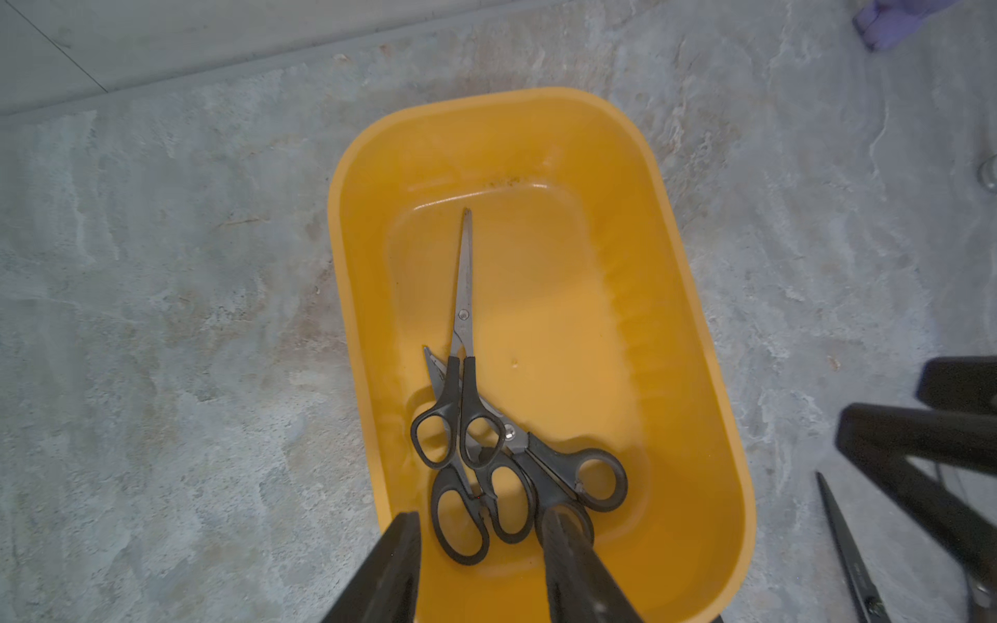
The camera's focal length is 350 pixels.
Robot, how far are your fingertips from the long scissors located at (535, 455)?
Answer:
11.2 centimetres
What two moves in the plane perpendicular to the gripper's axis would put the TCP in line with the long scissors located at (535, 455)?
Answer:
right: 2.8 centimetres, then down: 6.7 centimetres
